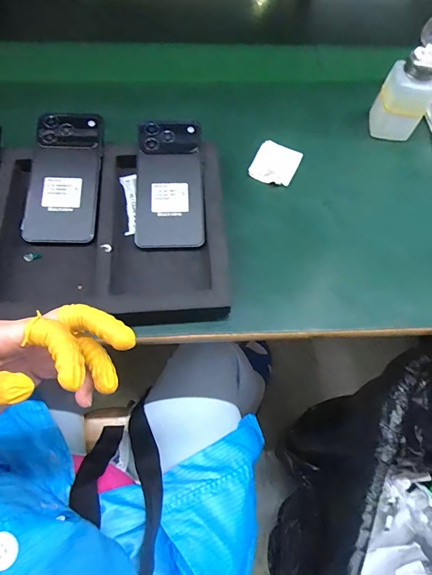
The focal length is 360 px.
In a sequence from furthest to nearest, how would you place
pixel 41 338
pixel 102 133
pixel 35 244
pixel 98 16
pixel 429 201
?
pixel 98 16 > pixel 429 201 > pixel 102 133 > pixel 35 244 > pixel 41 338

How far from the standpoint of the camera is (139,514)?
0.379 metres

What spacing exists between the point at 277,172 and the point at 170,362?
1.211 ft

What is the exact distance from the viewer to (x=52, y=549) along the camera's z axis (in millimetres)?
232

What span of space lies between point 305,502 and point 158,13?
121.1cm

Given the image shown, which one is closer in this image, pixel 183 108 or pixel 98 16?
pixel 183 108

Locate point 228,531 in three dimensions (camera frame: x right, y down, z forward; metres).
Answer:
(0.015, 0.288, 0.418)

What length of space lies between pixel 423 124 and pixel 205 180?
0.321 m

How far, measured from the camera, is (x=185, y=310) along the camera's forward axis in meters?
0.353

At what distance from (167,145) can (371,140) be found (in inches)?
11.10

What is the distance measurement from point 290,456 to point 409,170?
1.889ft

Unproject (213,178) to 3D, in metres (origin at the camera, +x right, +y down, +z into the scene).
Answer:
(-0.002, -0.130, 0.423)

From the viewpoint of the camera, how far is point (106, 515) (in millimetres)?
362

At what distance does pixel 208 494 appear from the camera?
435 mm

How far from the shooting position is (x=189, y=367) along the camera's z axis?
2.083ft

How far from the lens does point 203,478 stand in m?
0.446

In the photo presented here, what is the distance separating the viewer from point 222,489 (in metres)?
0.448

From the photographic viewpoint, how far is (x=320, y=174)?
467 mm

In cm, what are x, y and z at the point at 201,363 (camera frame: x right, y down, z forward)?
(-2.5, 13.7, 63.9)

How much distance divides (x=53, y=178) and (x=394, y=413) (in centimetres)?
52.9

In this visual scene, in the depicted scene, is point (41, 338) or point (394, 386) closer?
point (41, 338)

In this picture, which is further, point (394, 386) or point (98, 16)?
point (98, 16)

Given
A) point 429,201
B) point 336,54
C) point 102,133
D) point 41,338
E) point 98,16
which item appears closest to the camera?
point 41,338
